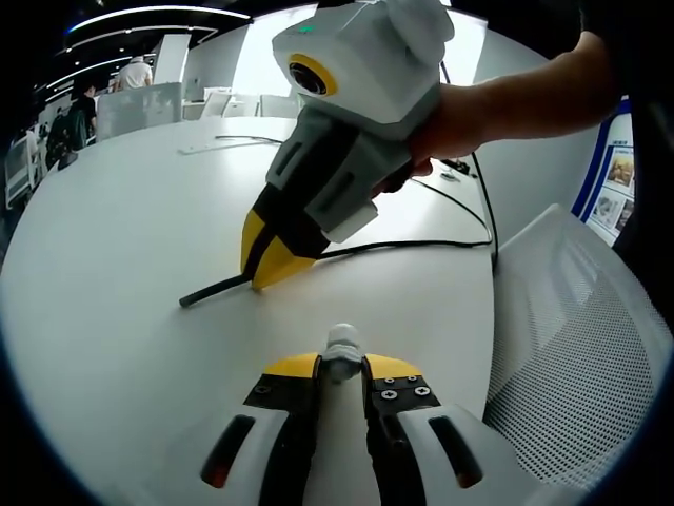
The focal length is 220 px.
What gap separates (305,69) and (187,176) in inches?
11.77

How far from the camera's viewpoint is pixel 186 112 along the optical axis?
2.38 meters

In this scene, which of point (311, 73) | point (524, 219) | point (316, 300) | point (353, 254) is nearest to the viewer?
point (311, 73)

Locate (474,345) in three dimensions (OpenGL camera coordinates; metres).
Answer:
(0.123, -0.083, -0.166)

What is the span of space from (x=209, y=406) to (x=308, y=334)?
80 mm

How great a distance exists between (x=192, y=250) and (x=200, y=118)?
8.410 ft

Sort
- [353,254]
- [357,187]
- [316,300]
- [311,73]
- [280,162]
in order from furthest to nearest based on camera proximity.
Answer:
1. [353,254]
2. [316,300]
3. [280,162]
4. [357,187]
5. [311,73]

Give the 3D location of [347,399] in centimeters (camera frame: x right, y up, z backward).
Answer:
(0.4, -8.4, -11.1)

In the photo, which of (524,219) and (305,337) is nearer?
(305,337)

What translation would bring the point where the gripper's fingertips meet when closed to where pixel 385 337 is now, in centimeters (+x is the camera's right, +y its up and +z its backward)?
(3.0, -0.2, -3.9)

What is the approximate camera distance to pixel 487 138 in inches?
4.44

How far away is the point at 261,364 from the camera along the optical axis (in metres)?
0.11

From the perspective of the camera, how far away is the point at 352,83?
72 mm

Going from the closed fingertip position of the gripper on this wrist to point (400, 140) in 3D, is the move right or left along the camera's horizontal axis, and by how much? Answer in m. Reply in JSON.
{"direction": "right", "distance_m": 0.028}

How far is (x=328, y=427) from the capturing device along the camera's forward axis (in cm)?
9.4

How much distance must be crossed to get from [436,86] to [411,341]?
17.0 centimetres

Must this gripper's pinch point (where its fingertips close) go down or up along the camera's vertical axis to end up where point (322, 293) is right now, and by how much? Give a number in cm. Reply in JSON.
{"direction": "up", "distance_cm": 2.9}

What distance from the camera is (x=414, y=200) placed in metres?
0.43

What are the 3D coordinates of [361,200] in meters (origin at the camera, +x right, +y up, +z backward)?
(0.011, 0.029, -0.116)

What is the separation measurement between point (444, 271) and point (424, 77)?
22.2cm

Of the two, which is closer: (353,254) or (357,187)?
(357,187)

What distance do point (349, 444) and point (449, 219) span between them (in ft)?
1.37

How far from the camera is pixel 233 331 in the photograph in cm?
12.4

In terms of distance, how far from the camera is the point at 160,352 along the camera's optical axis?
0.302 feet

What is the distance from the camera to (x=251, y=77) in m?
2.94

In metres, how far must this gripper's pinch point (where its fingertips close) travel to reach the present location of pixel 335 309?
0.05

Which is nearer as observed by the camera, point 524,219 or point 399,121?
point 399,121
